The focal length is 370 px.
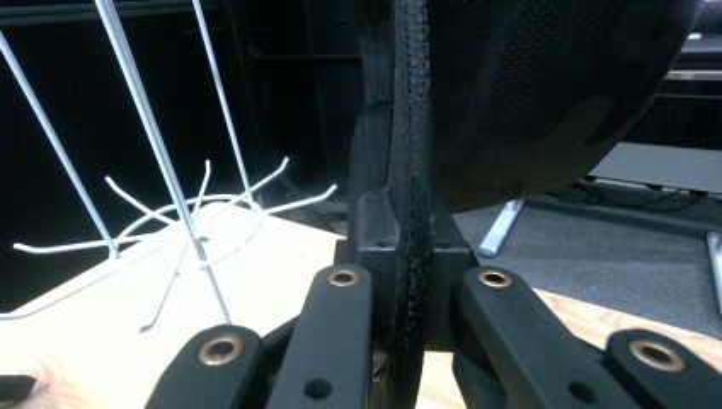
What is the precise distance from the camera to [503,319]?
0.062m

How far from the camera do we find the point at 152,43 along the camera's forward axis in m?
1.193

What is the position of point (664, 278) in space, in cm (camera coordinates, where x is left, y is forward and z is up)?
(-107.7, 129.9, -26.4)

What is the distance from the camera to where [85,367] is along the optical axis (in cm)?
41.4

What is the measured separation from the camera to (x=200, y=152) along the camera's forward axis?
1415 millimetres

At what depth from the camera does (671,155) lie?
4.610 ft

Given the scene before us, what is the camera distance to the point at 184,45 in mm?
1294

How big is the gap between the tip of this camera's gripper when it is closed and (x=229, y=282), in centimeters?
46.8

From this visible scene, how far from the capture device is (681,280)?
1.287m

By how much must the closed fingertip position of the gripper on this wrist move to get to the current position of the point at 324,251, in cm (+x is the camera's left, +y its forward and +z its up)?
(6.4, 46.0, -6.6)

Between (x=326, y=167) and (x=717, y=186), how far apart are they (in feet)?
4.980

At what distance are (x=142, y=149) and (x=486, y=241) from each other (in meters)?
1.334

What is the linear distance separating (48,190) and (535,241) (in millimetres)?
1693

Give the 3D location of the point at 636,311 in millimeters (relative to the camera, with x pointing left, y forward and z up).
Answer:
(-891, 1186, -346)

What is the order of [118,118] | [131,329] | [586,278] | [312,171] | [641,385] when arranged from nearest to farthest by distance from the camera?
1. [641,385]
2. [131,329]
3. [118,118]
4. [586,278]
5. [312,171]

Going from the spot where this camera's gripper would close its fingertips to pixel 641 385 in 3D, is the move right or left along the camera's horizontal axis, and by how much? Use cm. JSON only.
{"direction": "right", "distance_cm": 3.0}

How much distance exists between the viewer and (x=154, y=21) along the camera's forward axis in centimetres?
118.8

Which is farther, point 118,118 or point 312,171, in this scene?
point 312,171

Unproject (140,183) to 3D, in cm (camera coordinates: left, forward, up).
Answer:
(72.8, 122.0, 6.9)

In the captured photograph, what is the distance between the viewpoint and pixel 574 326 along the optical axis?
1.335ft

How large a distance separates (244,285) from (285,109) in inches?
47.35

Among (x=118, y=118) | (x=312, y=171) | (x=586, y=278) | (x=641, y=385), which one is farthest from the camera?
(x=312, y=171)

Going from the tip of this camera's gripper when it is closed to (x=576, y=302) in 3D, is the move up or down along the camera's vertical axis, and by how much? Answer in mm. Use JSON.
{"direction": "down", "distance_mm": 111}

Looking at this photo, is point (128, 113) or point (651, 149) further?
point (651, 149)

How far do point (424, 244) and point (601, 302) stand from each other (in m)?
1.439

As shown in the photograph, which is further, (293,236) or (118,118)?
(118,118)

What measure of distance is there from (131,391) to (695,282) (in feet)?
5.463
